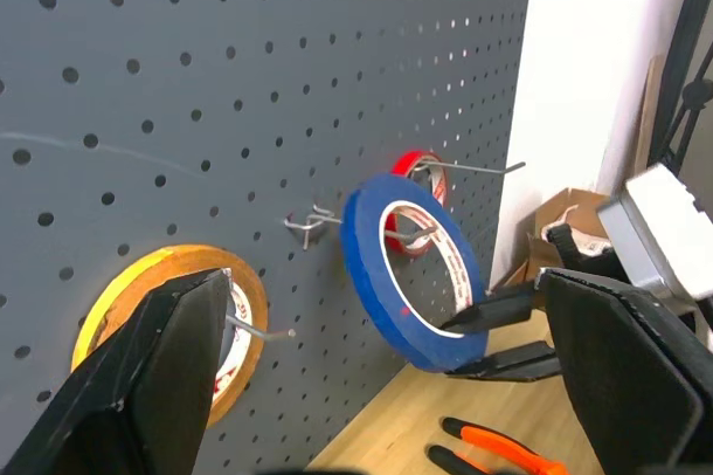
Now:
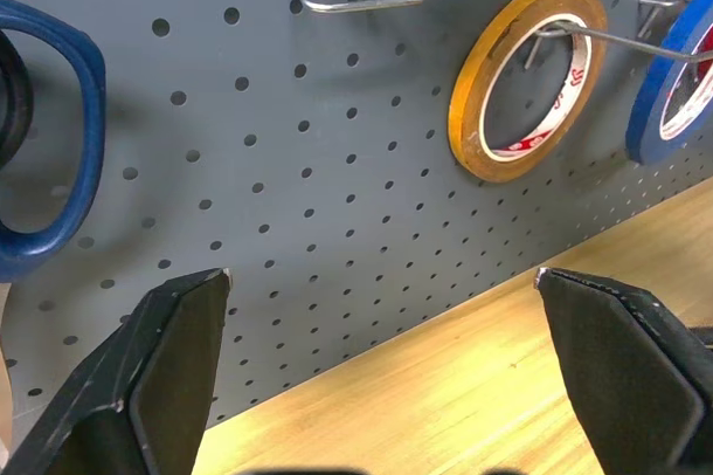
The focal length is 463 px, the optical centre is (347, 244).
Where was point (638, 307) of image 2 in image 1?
on the gripper
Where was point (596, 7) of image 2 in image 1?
[237, 264]
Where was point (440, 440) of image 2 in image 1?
out of view
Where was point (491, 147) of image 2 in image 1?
hidden
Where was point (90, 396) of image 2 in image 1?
on the gripper
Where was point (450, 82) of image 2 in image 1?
hidden
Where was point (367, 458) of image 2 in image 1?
out of view
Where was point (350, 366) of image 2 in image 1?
out of view
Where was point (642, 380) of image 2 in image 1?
on the gripper
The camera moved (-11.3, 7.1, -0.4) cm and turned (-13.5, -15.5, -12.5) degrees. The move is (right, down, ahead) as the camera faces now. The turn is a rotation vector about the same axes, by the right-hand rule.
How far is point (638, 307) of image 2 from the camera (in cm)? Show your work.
Same point in image 1: it moves with the camera, so can't triangulate
Estimated depth ≈ 7.7 cm
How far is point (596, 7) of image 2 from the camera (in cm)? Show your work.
Same point in image 1: (237, 264)
Lens distortion: small
With the camera's turn undone = (237, 264) rotated by (13.5, 15.5, 12.5) degrees = (373, 144)
Shift in x = 373 − 596 = -223 px
Pixels from centre = 373 − 347 = 26 px
Depth = (focal length × move right − pixels from centre × move ahead) / shift = (463 × (-11.3) − 26 × (-0.4)) / (-223) = (-5231.9 − (-10.4)) / (-223) = -5221.5 / (-223) = 23.4 cm
